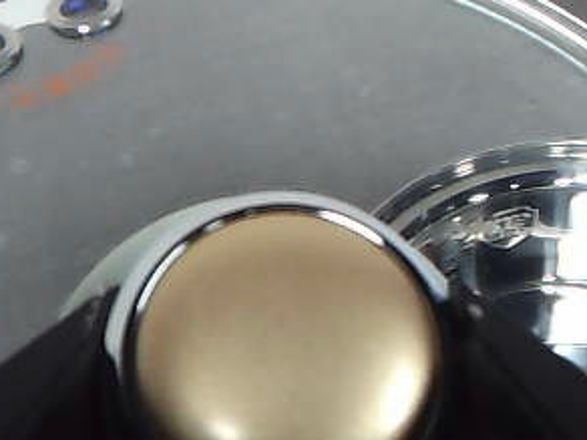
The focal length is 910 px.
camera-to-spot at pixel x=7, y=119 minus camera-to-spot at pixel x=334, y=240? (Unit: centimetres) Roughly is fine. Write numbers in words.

seven centimetres

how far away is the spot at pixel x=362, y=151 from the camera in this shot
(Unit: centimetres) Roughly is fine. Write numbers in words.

nineteen centimetres

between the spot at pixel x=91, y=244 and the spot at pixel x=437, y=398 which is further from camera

the spot at pixel x=91, y=244

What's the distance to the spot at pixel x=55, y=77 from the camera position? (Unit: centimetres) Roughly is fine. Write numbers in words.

nineteen centimetres

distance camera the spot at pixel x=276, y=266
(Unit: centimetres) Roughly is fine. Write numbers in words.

eleven centimetres

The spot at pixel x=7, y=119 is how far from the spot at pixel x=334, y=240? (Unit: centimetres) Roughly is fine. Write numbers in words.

ten centimetres

